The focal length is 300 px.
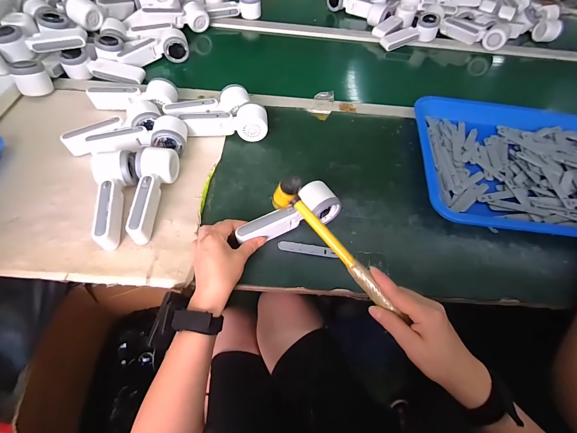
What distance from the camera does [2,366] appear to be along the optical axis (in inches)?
19.90

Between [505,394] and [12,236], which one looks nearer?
[505,394]

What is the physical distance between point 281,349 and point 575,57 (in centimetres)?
119.2

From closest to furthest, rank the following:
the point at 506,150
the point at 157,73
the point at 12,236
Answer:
1. the point at 12,236
2. the point at 506,150
3. the point at 157,73

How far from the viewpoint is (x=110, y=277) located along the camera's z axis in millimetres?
420

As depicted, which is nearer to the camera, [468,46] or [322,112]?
[322,112]

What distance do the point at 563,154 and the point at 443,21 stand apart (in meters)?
0.534

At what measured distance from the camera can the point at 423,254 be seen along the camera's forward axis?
0.478 metres

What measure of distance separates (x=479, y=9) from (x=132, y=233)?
3.812 feet

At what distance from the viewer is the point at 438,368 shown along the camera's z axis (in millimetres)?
304

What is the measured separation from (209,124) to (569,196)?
664 millimetres

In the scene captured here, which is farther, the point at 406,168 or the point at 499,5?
the point at 499,5

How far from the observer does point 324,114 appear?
0.650 meters

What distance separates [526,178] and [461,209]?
0.162 metres

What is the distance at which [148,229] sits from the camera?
44.7 cm

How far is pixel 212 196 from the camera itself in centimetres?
51.2

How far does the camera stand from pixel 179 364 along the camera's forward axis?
13.31 inches

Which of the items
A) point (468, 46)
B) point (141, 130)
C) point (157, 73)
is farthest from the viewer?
point (468, 46)

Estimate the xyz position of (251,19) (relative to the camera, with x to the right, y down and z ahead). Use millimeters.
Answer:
(-108, -581, 876)

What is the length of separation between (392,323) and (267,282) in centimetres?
18.3

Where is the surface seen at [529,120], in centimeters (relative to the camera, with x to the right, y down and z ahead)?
(57.2, -22.8, 70.7)

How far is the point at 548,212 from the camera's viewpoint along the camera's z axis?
51.3cm

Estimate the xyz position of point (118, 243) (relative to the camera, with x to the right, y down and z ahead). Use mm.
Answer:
(-254, 40, 446)
